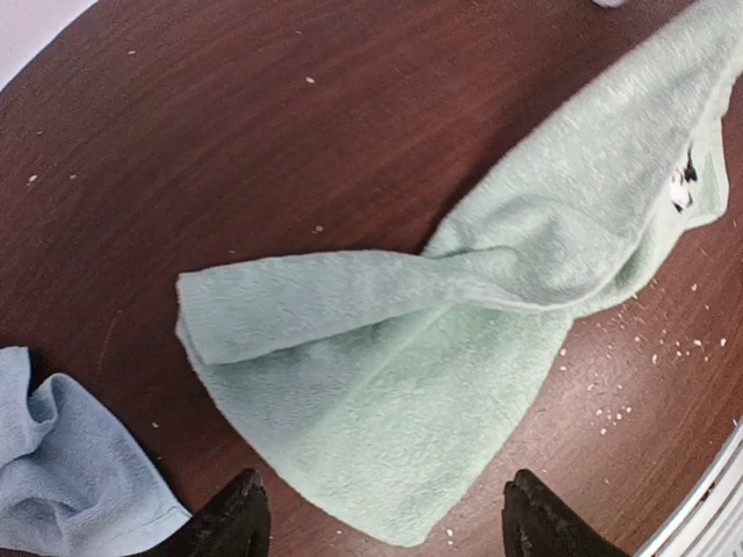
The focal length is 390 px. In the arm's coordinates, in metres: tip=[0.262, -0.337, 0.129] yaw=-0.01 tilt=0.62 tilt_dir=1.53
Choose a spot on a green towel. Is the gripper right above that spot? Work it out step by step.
Green towel: at (377, 374)
Spot straight below the gripper: (380, 426)
Offset right in the image: about -0.001 m
Offset up in the image: about 0.030 m
Image right, in the arm's axes = (cos(yaw), sin(yaw)) = (cos(-0.01), sin(-0.01)) = (1.000, -0.010)
Image up, in the arm's axes = (-sin(yaw), cos(yaw)) = (0.010, 1.000)
Move = offset right * image right + offset up * image up = -0.001 * (1.000, -0.010) + 0.030 * (0.010, 1.000) = (-0.001, 0.030) m
Target = tip + move = (0.262, -0.337) + (-0.001, 0.030) = (0.261, -0.307) m
Length of the move = sqrt((-0.001)^2 + 0.030^2) = 0.030 m
Lined up (within 0.02 m)? 0.030 >= 0.02, so no
